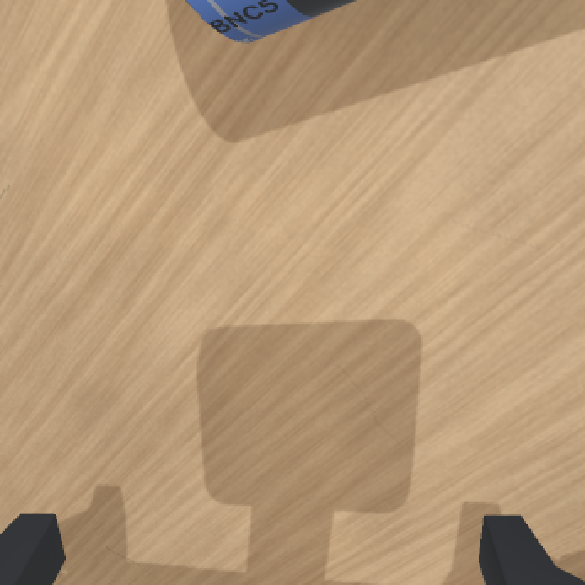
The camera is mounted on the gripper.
At what distance from the camera does the spot at (142, 430) appear?
Answer: Depth: 122 millimeters.
Compare the depth of the spot at (386, 322) and the spot at (582, 75). Which is farther?
Answer: The farther one is the spot at (386, 322).
What distance is the spot at (51, 149) from the camera at?
Answer: Depth: 105 millimeters.
what's the real distance the spot at (12, 100) to the spot at (560, 343)
Answer: Looks like 94 millimeters.
How far away from the viewer does the spot at (118, 75) sit?
Answer: 96 millimeters.
Less than 50 millimeters from the camera: is that where the spot at (12, 100) is?
Answer: no
